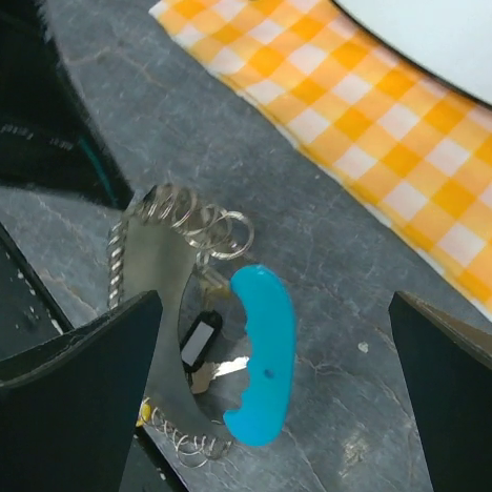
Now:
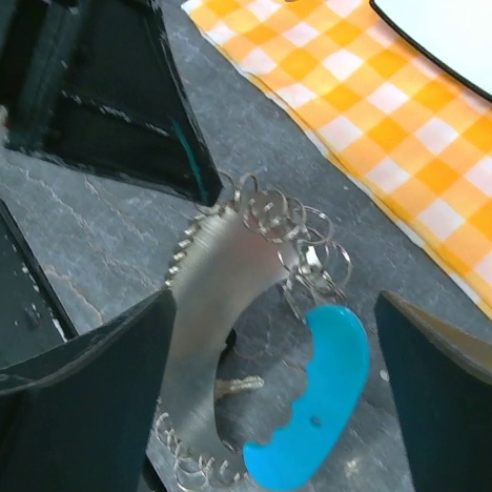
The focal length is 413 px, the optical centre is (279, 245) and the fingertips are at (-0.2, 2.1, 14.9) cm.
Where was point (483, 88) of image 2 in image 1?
[439, 74]
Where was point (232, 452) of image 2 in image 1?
[220, 425]
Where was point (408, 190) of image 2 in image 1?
[374, 175]
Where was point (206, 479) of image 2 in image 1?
[203, 456]
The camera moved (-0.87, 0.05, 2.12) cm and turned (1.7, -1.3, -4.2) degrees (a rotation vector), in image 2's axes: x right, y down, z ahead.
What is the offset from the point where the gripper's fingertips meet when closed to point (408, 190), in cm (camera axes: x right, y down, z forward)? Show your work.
In image 1: (374, 175)
Lens distortion: small
Corrected for the turn = (374, 175) rotated by (-1.7, 1.3, 4.2) degrees = (388, 195)
Disparity in x = 388 - 408 = -20 px
Pixels from centre = 388 - 279 = 109 px
Depth = (focal length * move right - pixels from centre * move ahead) / disparity = (413 * (-0.87) - 109 * 2.12) / (-20) = (-359.31 - 231.08) / (-20) = -590.39 / (-20) = 29.5 cm
Right of the camera = (x - centre x) * depth / focal length = (408 - 279) * 29.5 / 413 = 9.2 cm
Down from the camera = (y - centre y) * depth / focal length = (190 - 245) * 29.5 / 413 = -3.9 cm
Offset = (right, down, depth) - fingertips = (9.2, -3.9, 29.5) - (-0.2, 2.1, 14.9) = (9.4, -6.0, 14.6) cm
Would closing now pinch that exact spot? no
